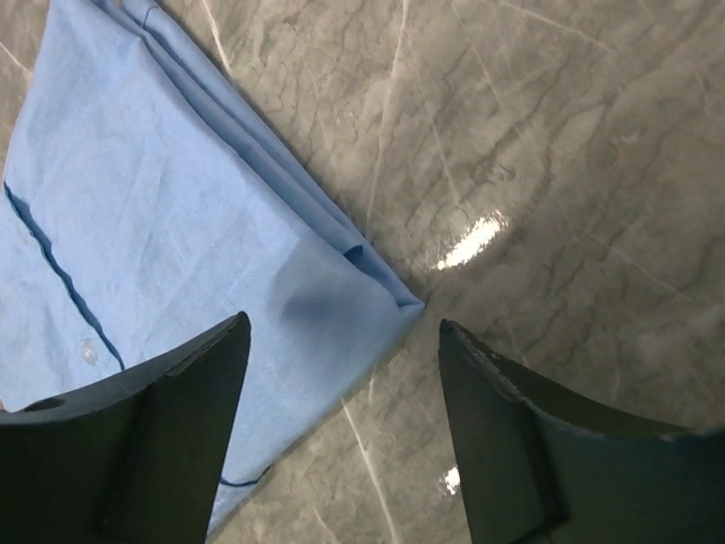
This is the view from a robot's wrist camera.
The blue cloth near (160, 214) lies roughly 3.6 inches from the fingertips.
